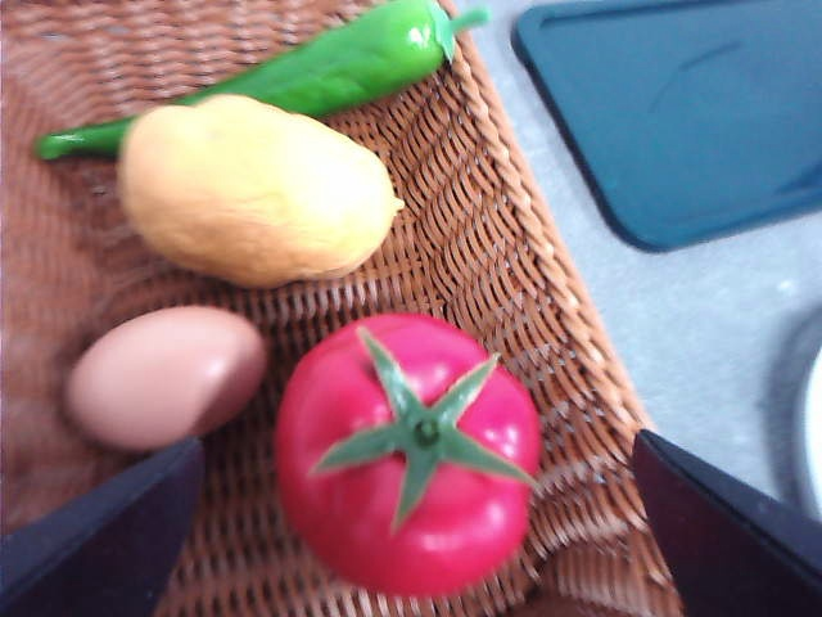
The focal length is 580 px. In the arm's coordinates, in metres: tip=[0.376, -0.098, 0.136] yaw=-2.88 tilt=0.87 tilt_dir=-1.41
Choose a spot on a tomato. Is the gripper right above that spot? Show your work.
Tomato: pixel (407, 453)
Going straight down, the gripper lands at: (412, 479)
Gap right in the image ≈ -0.001 m
Gap up in the image ≈ 0.007 m
Image right, in the arm's axes = (cos(yaw), sin(yaw)) = (cos(-2.88), sin(-2.88)) = (-0.966, -0.259)
Image up, in the arm's axes = (-sin(yaw), cos(yaw)) = (0.259, -0.966)
Move = gap right × image right + gap up × image up = -0.001 × (-0.966, -0.259) + 0.007 × (0.259, -0.966) = (0.003, -0.007) m
Goal = tip + move = (0.376, -0.098) + (0.003, -0.007) = (0.379, -0.105) m
Distance to move = √(0.003² + (-0.007)²) = 0.008 m
Lined up (within 0.02 m)? 0.008 < 0.02, so yes
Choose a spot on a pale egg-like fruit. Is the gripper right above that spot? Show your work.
Pale egg-like fruit: pixel (163, 374)
Going straight down, the gripper lands at: (412, 479)
Gap right in the image ≈ -0.075 m
Gap up in the image ≈ 0.037 m
Image right, in the arm's axes = (cos(yaw), sin(yaw)) = (cos(-2.88), sin(-2.88)) = (-0.966, -0.259)
Image up, in the arm's axes = (-sin(yaw), cos(yaw)) = (0.259, -0.966)
Move = gap right × image right + gap up × image up = -0.075 × (-0.966, -0.259) + 0.037 × (0.259, -0.966) = (0.082, -0.016) m
Goal = tip + move = (0.376, -0.098) + (0.082, -0.016) = (0.458, -0.114) m
Distance to move = √(0.082² + (-0.016)²) = 0.084 m
Lined up (within 0.02 m)? 0.084 ≥ 0.02, so no
